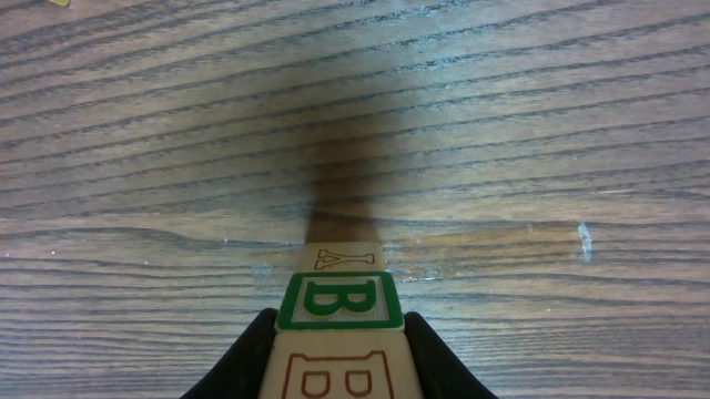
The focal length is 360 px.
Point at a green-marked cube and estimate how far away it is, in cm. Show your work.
Pixel: (346, 299)
Edge pixels: (284, 300), (397, 300)
Apparent span = 397 − 284 = 113 px
True span ≈ 2.9 cm
Distance from the camera = focal length × true span ÷ apparent span = 360 × 2.9 ÷ 113 = 9.2 cm
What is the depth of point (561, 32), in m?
0.12
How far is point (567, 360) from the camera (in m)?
0.15
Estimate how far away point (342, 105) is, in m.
0.13
